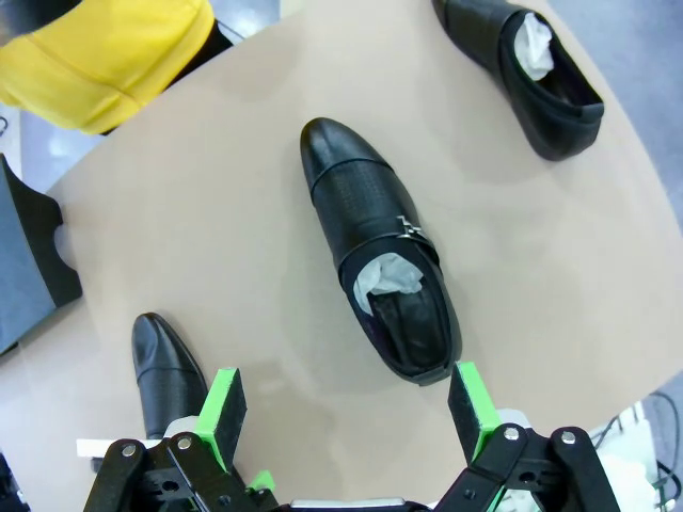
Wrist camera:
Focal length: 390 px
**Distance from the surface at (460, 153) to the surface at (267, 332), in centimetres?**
27.8 centimetres.

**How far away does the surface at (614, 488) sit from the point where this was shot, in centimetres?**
36.8 centimetres.

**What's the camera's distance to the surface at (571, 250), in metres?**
0.347 metres.

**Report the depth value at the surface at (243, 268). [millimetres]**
415 millimetres.

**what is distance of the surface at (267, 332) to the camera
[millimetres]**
408 millimetres.

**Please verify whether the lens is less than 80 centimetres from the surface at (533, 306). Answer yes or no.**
Yes.

